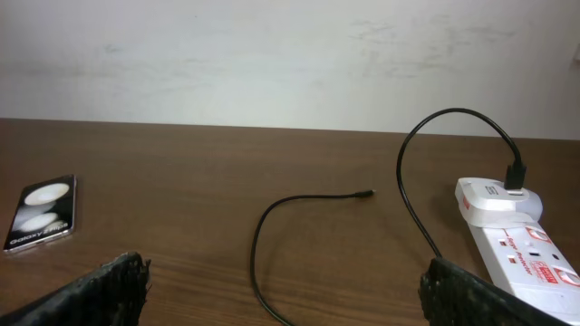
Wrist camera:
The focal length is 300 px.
**How big is the gap between the gripper tips and the phone? Use centimetres.**
44.1 cm

